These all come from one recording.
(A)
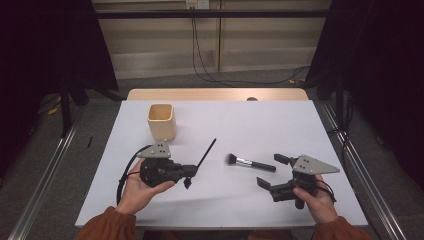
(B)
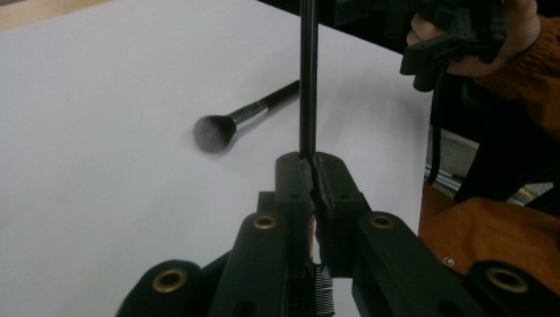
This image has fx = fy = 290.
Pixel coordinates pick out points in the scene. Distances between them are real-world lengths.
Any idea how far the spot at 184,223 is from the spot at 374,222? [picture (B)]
Approximately 18.1 cm.
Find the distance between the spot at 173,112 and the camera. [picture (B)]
Approximately 29.7 cm.
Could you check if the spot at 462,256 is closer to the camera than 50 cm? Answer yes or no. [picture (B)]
Yes.
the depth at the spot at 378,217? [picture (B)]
Approximately 7.1 cm.
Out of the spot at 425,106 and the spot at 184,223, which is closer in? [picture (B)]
The spot at 184,223.
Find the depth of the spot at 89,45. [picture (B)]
Approximately 34.5 cm.
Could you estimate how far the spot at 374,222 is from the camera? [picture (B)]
Approximately 6.9 cm.
